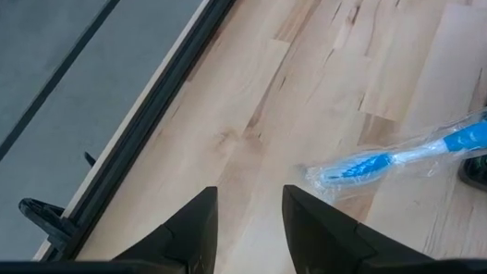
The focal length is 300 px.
the black rail at (159, 102) distance along gripper axis: 23 cm
the black rail at (159, 102) left/right of gripper: Left
